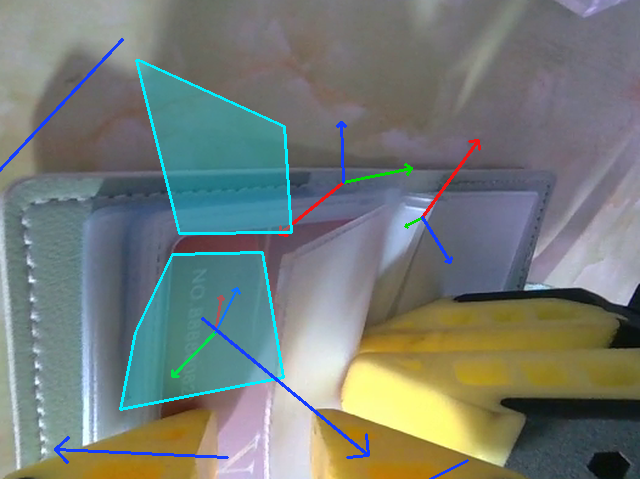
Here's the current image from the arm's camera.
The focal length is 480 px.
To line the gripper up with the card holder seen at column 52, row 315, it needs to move 3.3 cm left.
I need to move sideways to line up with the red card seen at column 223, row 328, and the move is 0.7 cm left.
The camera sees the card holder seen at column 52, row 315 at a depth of 7.4 cm.
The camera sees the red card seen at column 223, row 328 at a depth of 8.8 cm.
